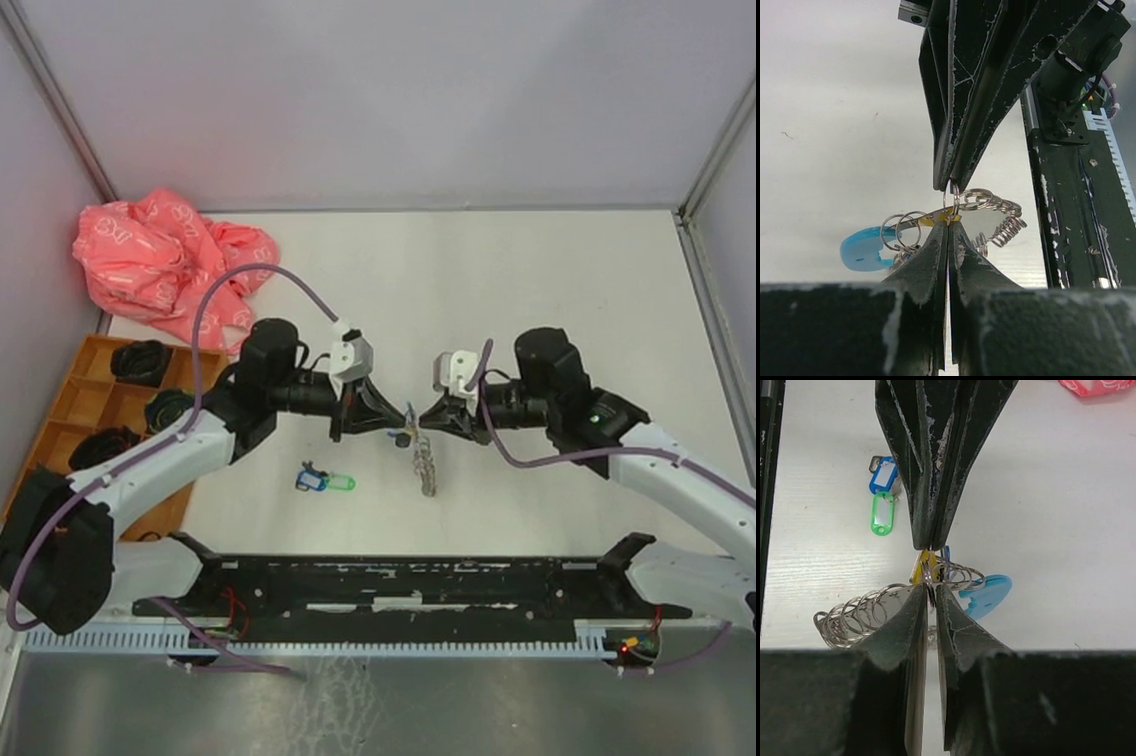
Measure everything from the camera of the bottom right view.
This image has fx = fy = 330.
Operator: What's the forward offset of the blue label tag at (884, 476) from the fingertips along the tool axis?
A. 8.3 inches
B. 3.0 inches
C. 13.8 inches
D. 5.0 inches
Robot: A.
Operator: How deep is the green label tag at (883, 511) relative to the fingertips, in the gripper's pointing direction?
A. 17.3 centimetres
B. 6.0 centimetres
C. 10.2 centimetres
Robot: A.
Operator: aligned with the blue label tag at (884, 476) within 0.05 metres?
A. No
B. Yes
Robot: A.
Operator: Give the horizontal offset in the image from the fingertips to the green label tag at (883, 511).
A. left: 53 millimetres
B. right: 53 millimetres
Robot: A.
